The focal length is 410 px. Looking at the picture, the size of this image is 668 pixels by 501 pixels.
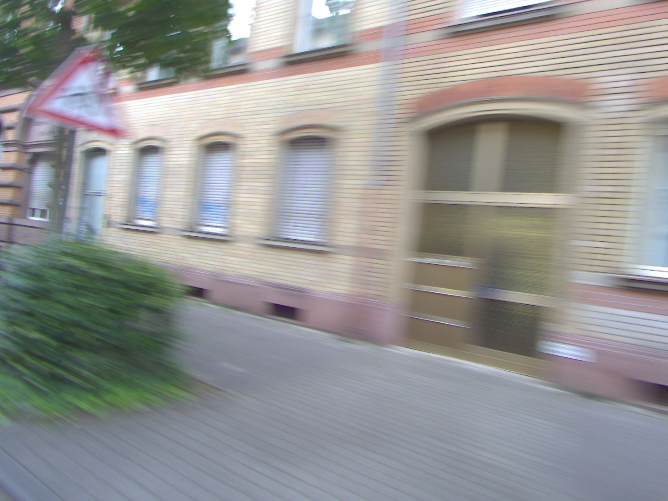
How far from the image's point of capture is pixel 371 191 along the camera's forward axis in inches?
259

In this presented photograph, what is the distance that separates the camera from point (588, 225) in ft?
16.7

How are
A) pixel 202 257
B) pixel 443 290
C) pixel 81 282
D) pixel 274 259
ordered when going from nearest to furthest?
pixel 81 282 < pixel 443 290 < pixel 274 259 < pixel 202 257

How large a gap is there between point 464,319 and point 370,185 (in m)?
2.55

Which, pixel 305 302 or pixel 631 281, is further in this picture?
pixel 305 302

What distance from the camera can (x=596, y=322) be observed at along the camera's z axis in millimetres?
4966

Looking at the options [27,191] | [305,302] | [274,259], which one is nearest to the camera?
[305,302]

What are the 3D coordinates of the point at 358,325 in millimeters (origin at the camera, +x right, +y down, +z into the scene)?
(384, 1154, 6535)

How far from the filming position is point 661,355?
4548 mm

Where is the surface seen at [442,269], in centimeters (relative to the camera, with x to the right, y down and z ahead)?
(167, 28, 626)

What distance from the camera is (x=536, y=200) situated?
5.61m

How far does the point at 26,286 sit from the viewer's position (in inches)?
127

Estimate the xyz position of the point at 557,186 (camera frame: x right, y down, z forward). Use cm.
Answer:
(297, -82, 541)

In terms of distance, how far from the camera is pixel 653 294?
4672mm

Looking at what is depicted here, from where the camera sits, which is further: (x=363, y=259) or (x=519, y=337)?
(x=363, y=259)

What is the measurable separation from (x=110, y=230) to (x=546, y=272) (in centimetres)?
1014

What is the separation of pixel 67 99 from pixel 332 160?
13.9 ft

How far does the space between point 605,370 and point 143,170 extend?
10.3m

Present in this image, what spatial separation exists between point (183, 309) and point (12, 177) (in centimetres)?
1051

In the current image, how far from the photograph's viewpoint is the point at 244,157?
8.38 metres

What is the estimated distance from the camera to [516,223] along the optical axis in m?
5.71

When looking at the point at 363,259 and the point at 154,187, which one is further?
the point at 154,187

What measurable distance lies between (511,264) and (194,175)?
22.2 feet
